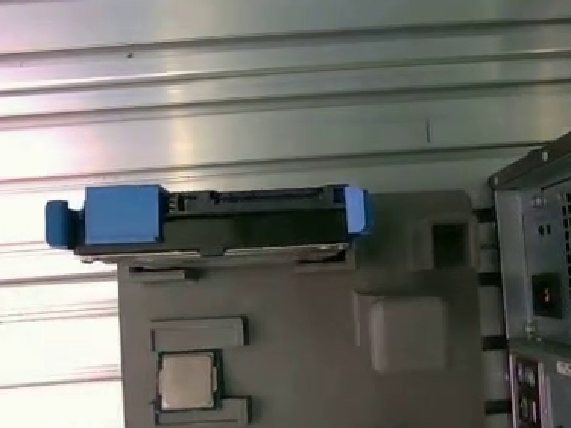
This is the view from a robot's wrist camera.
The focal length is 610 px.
Q1. which is nearer, the disk @ (x=213, y=219) or the surface at (x=430, y=120)
A1. the disk @ (x=213, y=219)

Q2. In this image, is the small chip @ (x=189, y=381) over 800 millimetres away from the camera? Yes or no?
A2. no

Q3. Estimate the camera's range to the surface at (x=356, y=311). Roughly is fine.
A3. 361 millimetres

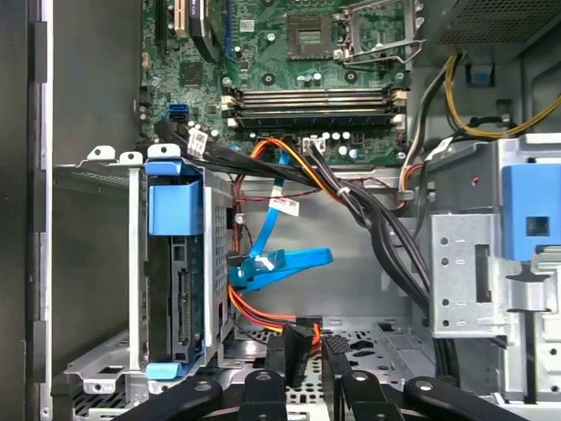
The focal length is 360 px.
Q4. which is nearer, the surface at (x=30, y=201) or the surface at (x=119, y=33)
A4. the surface at (x=30, y=201)

Q5. In this image, is the disk @ (x=180, y=292) over 300 millimetres away from the camera? Yes or no?
A5. no

Q6. Estimate the camera's range to the surface at (x=372, y=157). Roughly is fine.
A6. 324 millimetres

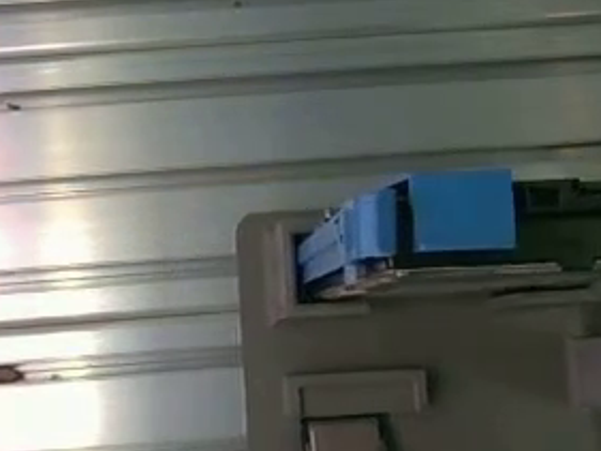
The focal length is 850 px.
Q7. In this image, is the surface at (x=122, y=118) over 600 millimetres away from the camera? Yes or no?
A7. no

Q8. Estimate the camera's range to the surface at (x=360, y=360). Roughly is fine.
A8. 367 millimetres

